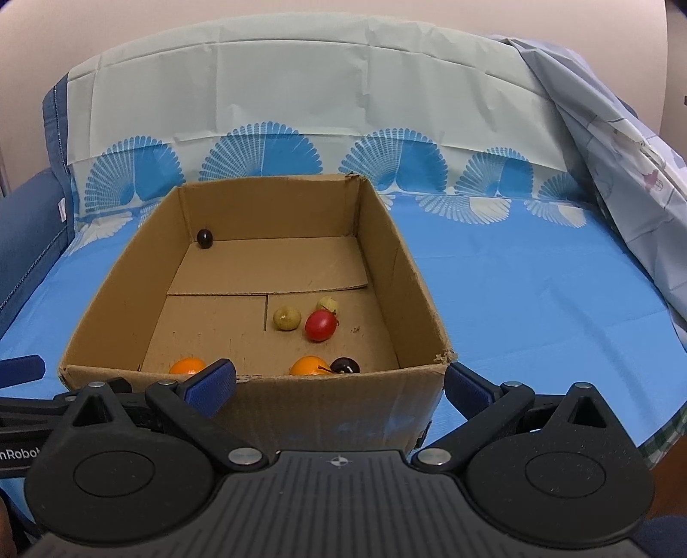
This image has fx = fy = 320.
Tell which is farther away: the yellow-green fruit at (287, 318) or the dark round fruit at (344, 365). the yellow-green fruit
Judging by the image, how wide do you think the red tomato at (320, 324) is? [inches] around 1.2 inches
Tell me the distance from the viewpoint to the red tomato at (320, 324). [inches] around 12.8 inches
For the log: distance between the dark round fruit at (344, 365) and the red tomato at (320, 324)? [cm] around 5.8 centimeters
